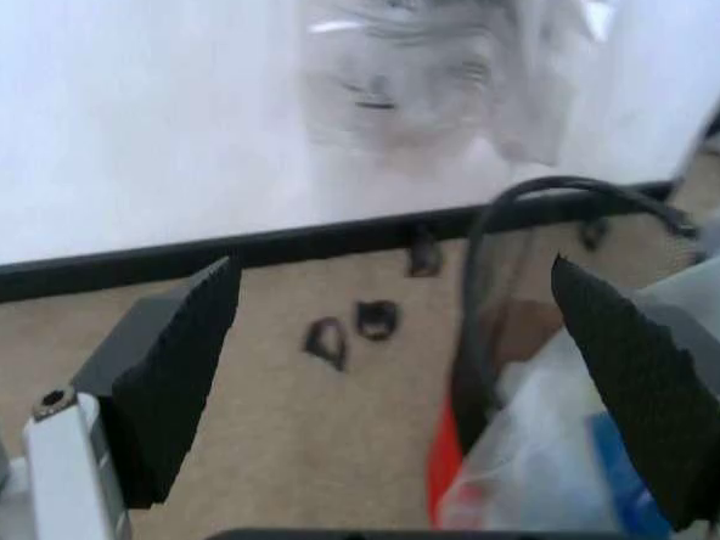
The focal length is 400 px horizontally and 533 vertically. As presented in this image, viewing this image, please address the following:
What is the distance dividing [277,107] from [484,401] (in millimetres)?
347

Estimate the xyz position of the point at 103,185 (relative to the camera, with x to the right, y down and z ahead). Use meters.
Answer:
(-0.308, -0.077, 0.476)

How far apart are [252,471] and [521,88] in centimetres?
44.4

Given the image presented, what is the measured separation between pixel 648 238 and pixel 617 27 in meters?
0.344

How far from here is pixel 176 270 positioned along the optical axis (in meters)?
0.570

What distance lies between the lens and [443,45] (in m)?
0.408

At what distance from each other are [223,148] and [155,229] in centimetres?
13.6

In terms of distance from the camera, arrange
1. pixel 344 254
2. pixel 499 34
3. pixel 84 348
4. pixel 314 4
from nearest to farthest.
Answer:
pixel 314 4 → pixel 499 34 → pixel 84 348 → pixel 344 254

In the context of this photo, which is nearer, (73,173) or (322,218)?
(73,173)

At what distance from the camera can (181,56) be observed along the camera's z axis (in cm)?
41.2

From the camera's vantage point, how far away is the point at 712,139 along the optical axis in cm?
83.5

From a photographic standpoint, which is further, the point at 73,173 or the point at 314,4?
the point at 73,173

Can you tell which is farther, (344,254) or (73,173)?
(344,254)

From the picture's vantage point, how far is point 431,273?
628 mm

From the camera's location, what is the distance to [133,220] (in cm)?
51.3

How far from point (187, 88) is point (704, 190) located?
976mm

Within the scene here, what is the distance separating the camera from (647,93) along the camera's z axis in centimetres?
59.2

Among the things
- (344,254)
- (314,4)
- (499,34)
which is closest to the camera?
(314,4)

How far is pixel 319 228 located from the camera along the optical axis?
592 millimetres

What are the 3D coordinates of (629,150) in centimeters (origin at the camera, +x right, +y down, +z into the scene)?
(45.3, -15.1, 65.4)

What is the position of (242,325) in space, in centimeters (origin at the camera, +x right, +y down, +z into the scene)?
(-16.2, 5.7, 55.1)

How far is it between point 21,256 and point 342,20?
0.473 m

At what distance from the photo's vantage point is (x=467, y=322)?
0.883 feet
